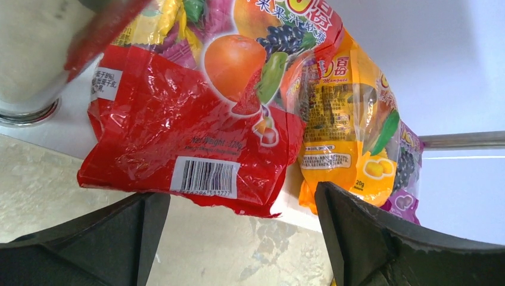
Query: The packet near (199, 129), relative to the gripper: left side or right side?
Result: Left.
